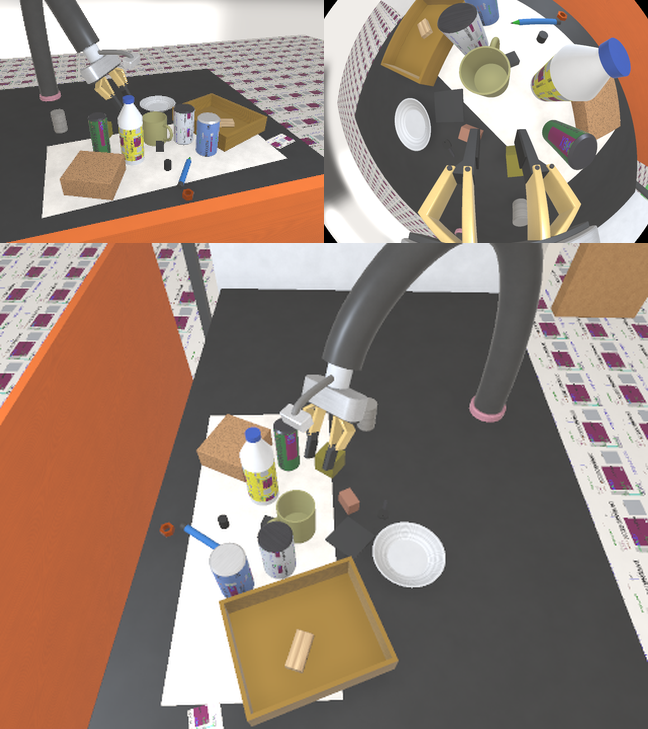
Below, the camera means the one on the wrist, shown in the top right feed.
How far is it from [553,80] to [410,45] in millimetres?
394

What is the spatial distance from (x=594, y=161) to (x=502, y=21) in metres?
0.459

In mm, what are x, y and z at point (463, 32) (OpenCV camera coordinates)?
(-33, -130, 138)

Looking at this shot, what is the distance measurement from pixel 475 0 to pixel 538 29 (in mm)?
162

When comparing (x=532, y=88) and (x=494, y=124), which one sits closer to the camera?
(x=532, y=88)

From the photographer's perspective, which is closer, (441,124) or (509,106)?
(509,106)

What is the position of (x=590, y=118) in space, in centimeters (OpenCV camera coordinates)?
(20.7, -0.7, 17.4)

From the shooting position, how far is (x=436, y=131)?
29.2 cm

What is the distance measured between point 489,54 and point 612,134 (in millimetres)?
400

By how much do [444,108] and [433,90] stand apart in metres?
0.059

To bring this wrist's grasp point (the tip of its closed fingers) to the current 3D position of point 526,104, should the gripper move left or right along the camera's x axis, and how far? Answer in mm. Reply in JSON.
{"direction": "right", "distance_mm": 72}

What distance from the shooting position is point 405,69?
0.279m

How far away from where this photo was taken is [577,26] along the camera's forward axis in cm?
18.3

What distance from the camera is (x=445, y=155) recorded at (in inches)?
11.79

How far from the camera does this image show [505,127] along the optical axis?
0.857ft

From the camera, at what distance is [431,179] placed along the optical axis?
325 mm

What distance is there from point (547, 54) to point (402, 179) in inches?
25.11

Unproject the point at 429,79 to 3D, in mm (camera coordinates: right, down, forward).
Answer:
(-131, -98, 247)

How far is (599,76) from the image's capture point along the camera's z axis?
62 millimetres

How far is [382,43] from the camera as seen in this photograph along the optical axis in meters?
1.190

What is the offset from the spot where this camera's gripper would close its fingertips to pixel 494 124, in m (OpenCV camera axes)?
(0.006, -0.010, 0.122)

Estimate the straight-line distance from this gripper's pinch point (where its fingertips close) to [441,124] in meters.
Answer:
0.193

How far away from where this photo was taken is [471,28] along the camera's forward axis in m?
0.138
